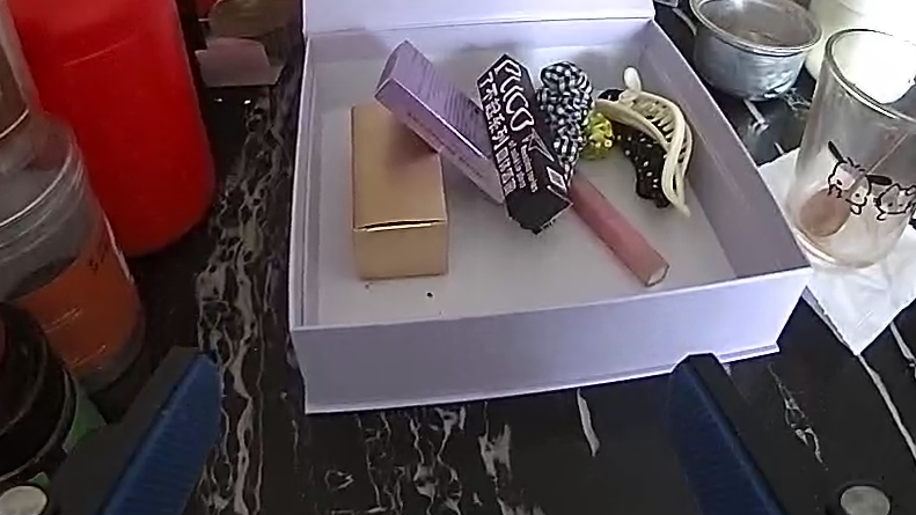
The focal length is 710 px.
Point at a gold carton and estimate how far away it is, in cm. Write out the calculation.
Position in the image: (400, 196)
Edges: (351, 193), (443, 188)
Apparent size = sqrt((443 - 351)^2 + (193 - 188)^2) = 92 px
True size: about 4.4 cm
Depth = focal length * true size / apparent size = 710 * 4.4 / 92 = 34.0 cm
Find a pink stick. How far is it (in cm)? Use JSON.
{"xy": [614, 225], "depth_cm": 35.6}
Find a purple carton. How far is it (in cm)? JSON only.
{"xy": [434, 109], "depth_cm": 35.2}
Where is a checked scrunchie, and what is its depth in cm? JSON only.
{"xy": [564, 92], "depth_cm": 38.1}
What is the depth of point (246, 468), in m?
0.270
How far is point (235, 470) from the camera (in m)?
0.269
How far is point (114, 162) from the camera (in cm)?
31.5
